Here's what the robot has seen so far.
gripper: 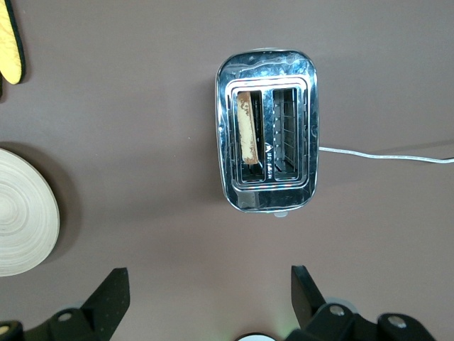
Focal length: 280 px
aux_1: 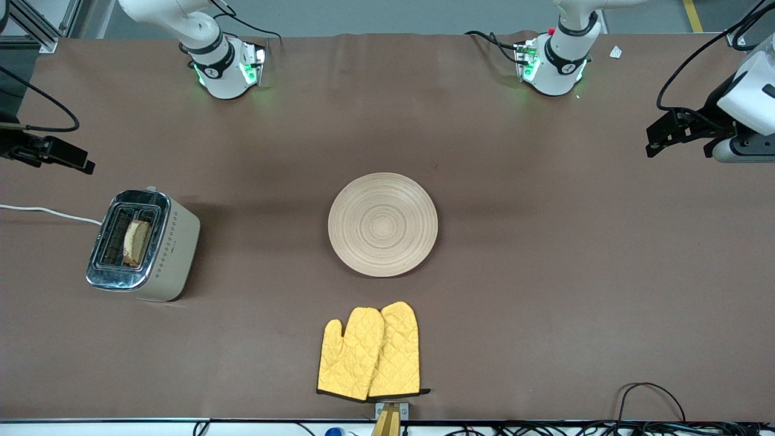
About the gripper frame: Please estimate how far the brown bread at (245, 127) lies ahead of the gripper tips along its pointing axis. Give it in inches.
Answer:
About 10.3 in, forward only.
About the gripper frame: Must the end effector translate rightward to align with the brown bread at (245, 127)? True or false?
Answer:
true
